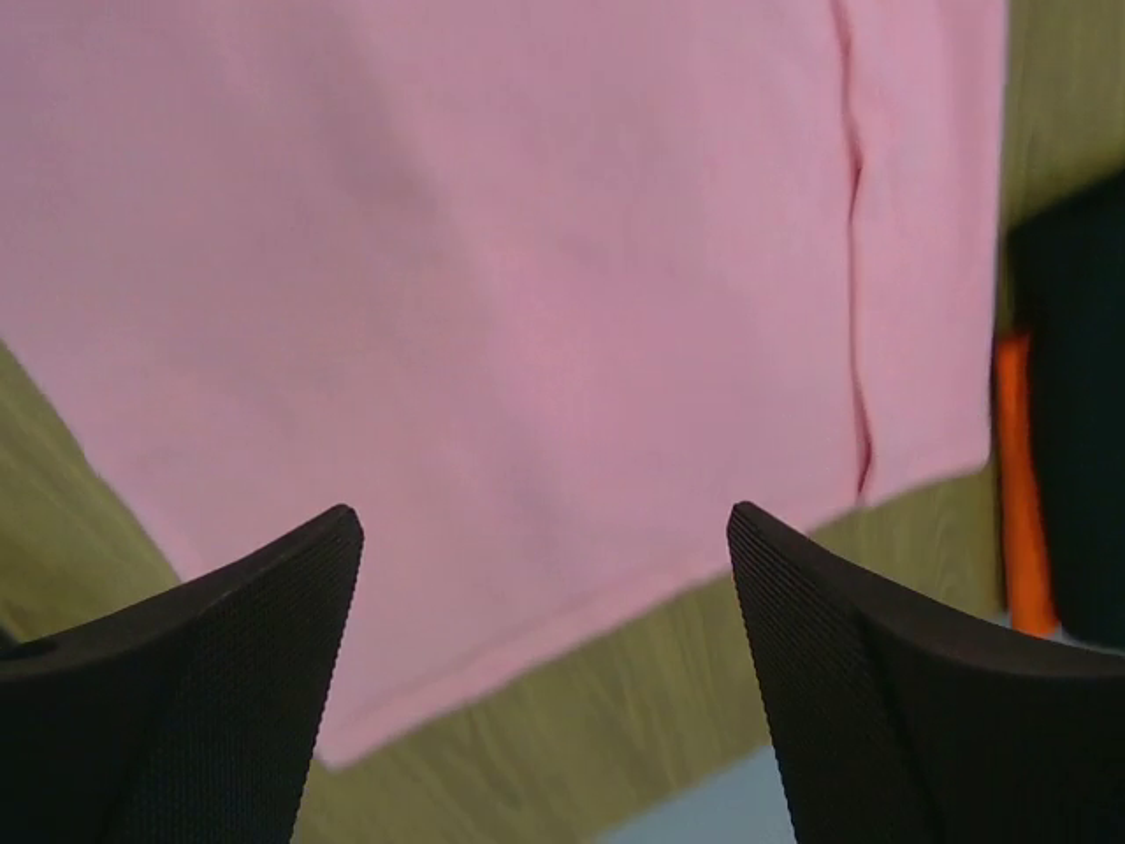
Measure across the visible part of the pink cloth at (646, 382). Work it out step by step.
Actual span ≈ 40.6 cm
Edges: (39, 382), (987, 382)
Span in pixels = 987 - 39 = 948 px
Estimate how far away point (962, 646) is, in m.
0.072
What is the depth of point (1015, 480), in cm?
38.0
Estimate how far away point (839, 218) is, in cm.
28.5
